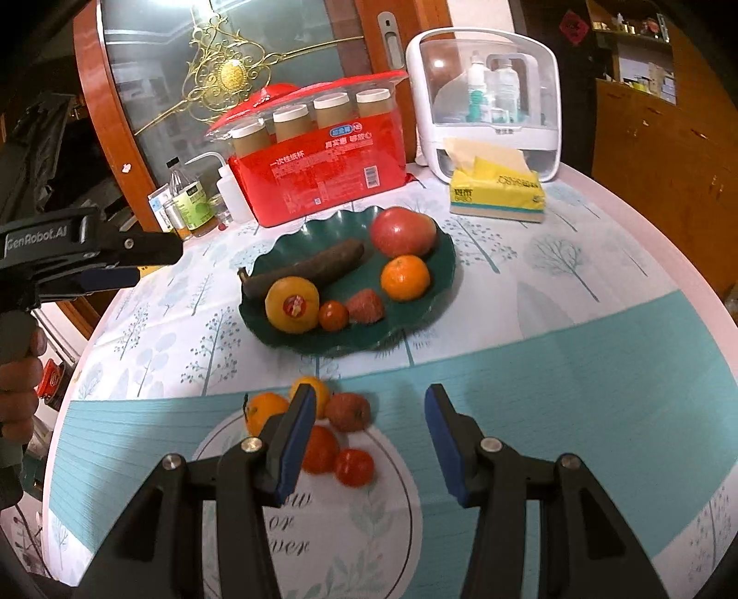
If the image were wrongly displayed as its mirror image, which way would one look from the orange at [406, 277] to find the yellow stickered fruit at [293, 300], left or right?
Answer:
Right.
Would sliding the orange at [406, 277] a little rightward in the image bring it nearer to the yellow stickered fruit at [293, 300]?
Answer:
No.
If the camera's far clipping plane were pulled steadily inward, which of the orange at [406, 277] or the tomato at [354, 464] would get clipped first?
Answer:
The orange.
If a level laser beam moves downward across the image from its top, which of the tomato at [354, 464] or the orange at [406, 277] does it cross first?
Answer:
The orange.
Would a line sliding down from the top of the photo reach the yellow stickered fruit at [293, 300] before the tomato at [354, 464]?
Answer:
Yes.
